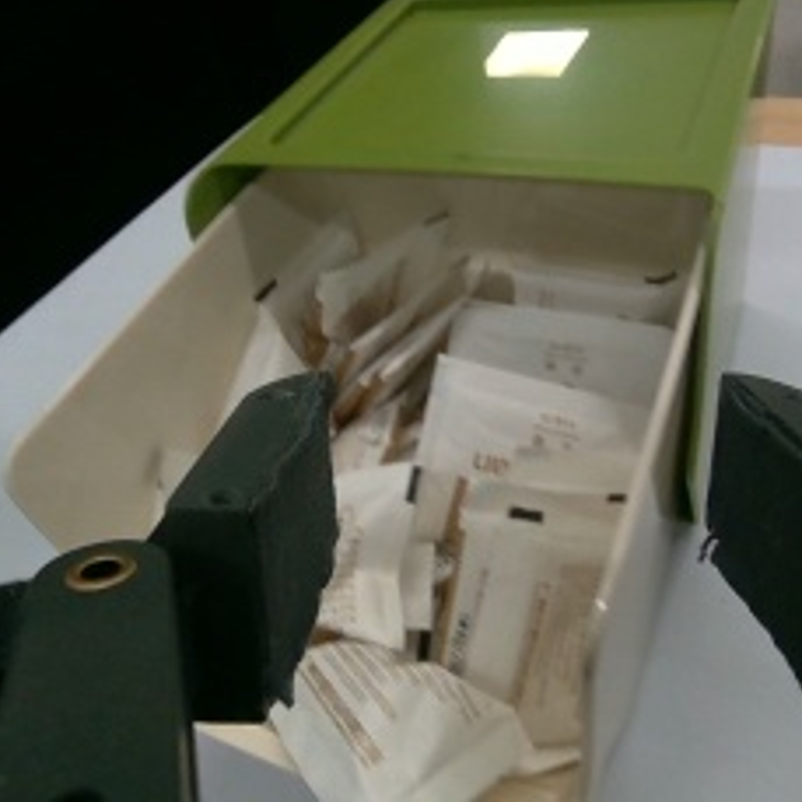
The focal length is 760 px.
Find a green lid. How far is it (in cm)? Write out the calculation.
Pixel: (397, 106)
Endpoints: (260, 117), (752, 81)
Size in pixels = √((752 - 260)² + (117 - 81)²) = 493 px
True size ≈ 13.8 cm
Depth = focal length · true size / size in pixels = 760 · 13.8 / 493 = 21.3 cm
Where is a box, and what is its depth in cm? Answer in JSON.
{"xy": [583, 162], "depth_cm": 17.7}
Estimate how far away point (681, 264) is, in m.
0.209
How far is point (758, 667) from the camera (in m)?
0.215
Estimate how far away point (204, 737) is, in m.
0.230
